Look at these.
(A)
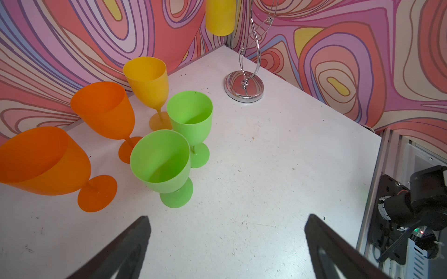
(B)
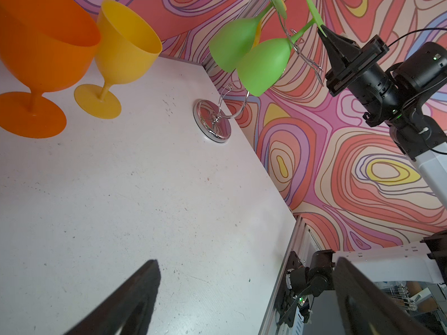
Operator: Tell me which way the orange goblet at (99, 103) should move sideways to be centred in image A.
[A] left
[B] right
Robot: [B]
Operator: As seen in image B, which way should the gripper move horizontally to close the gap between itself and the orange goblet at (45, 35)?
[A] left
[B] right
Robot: [A]
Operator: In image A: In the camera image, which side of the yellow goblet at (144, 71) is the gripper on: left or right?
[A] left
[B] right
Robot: [B]
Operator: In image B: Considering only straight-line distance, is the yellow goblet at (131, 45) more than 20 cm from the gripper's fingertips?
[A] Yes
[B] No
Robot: [A]
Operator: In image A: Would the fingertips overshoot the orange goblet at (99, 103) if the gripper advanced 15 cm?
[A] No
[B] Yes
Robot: [A]
